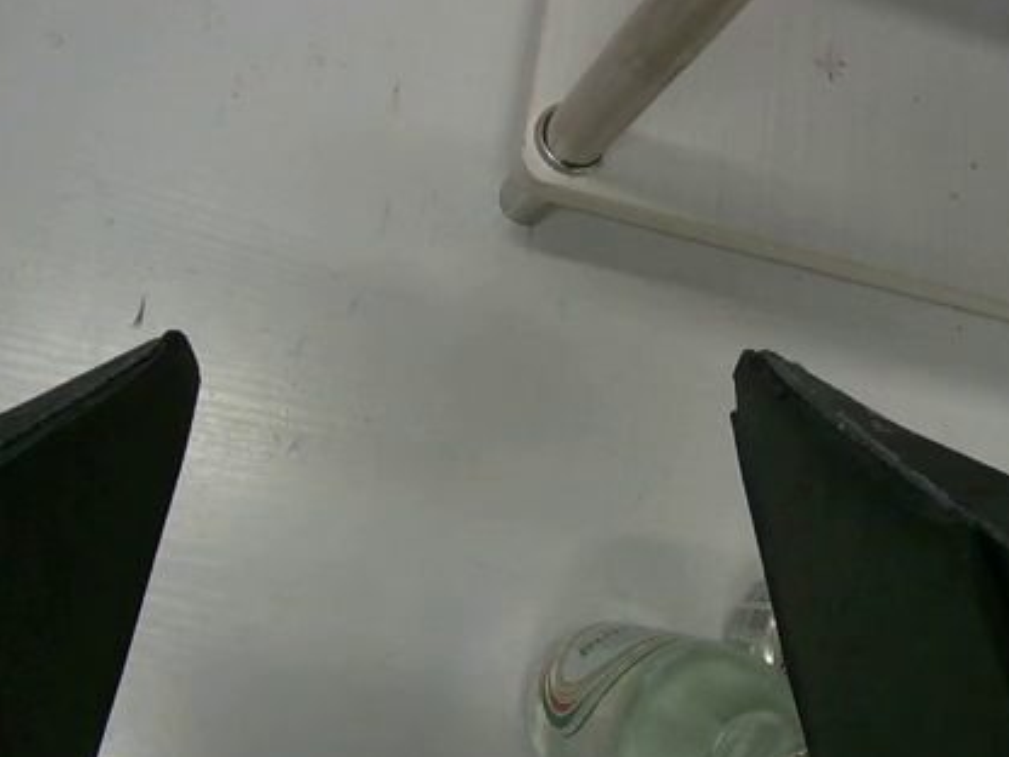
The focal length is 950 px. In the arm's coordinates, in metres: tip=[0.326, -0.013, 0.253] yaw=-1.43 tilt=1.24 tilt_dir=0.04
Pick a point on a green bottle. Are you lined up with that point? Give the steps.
Green bottle: pixel (673, 731)
Spot straight below the gripper: (315, 497)
Error right in the image ≈ 0.093 m
Error up in the image ≈ -0.070 m
Image right, in the arm's axes = (cos(yaw), sin(yaw)) = (cos(-1.43), sin(-1.43)) = (0.140, -0.990)
Image up, in the arm's axes = (-sin(yaw), cos(yaw)) = (0.990, 0.140)
Move = error right × image right + error up × image up = 0.093 × (0.140, -0.990) + (-0.070) × (0.990, 0.140) = (-0.056, -0.102) m
Goal = tip + move = (0.326, -0.013) + (-0.056, -0.102) = (0.270, -0.115) m
Distance to move = √((-0.056)² + (-0.102)²) = 0.116 m
Lined up (within 0.02 m)? 0.116 ≥ 0.02, so no
